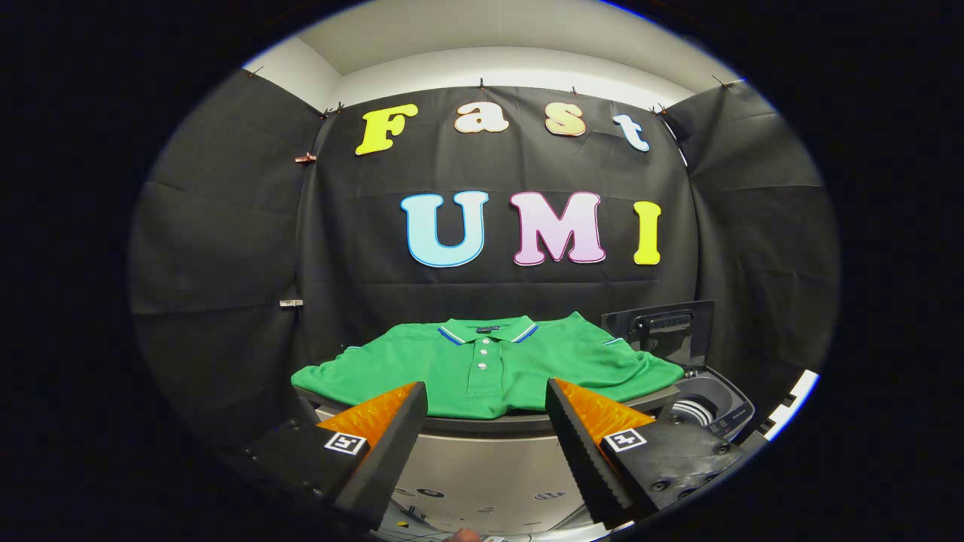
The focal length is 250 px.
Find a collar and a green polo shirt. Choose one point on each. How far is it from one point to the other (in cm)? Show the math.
Collar: pixel (517, 328), depth: about 38.3 cm
Green polo shirt: pixel (483, 362), depth: about 27.7 cm
Difference in the image plane: about 5.6 cm
Depth difference = 38.3 - 27.7 = 10.6 cm
Distance = sqrt(difference in the image plane^2 + depth difference^2) = sqrt(5.6^2 + 10.6^2) = 12.0 cm
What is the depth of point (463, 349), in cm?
33.1
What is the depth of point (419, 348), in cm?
32.9
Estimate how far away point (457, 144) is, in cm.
86.0
